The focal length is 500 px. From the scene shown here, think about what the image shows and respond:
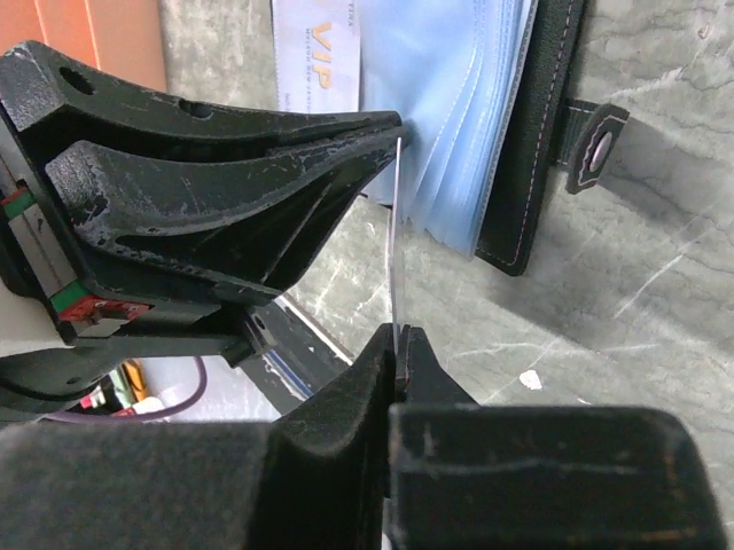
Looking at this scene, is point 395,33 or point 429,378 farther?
point 395,33

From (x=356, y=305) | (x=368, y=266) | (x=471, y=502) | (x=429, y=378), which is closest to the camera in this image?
(x=471, y=502)

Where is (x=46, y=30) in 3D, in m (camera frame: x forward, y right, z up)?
(0.345, -0.207, 0.159)

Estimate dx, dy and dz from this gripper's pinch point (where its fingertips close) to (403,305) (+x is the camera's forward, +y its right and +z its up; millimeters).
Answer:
(94, 7, 3)

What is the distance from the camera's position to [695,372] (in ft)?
0.459

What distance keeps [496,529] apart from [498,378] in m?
0.187

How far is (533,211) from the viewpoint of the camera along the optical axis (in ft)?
0.530

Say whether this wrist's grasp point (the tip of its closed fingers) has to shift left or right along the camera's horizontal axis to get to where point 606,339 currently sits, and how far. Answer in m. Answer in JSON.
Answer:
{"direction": "right", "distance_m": 0.070}

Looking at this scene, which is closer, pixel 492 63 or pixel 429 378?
pixel 429 378

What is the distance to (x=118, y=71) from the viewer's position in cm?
35.6

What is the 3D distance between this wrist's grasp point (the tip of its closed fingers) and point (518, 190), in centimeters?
6.3

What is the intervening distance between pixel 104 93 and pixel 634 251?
150 millimetres

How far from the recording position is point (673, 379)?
14.6 centimetres

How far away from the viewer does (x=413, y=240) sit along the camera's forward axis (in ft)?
0.726

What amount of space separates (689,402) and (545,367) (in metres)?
0.052

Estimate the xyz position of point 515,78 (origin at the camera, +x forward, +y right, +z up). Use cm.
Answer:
(14.8, 4.6, 6.0)

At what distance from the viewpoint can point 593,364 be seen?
16.8 cm

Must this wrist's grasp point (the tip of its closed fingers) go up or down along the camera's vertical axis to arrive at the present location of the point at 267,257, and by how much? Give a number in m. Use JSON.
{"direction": "up", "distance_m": 0.024}

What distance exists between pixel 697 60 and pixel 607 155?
0.033m

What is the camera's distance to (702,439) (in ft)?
0.475

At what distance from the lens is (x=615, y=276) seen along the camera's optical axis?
0.151 metres

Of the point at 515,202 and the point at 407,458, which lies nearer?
the point at 407,458

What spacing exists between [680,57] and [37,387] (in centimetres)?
19.4

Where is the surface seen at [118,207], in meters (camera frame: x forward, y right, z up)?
(0.105, -0.049, 0.013)

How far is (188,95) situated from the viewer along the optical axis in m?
0.359

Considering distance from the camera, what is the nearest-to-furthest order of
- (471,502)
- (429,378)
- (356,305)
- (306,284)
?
(471,502) → (429,378) → (356,305) → (306,284)

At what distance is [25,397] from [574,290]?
0.168m
